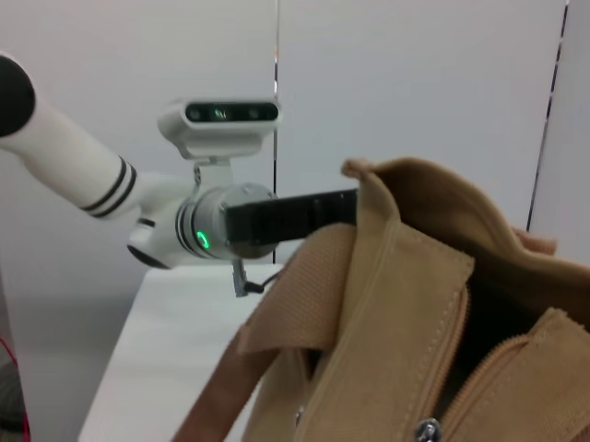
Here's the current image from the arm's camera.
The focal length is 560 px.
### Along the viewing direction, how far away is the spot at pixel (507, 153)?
about 83.7 centimetres

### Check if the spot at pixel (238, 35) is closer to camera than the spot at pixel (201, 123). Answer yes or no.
no

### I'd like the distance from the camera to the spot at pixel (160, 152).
about 77.2 centimetres

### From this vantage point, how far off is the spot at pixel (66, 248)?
about 81.5 centimetres

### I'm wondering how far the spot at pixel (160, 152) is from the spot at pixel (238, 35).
about 19.0 centimetres

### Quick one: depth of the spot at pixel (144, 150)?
about 76.6 centimetres

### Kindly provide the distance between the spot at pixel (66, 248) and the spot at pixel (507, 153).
about 66.2 centimetres

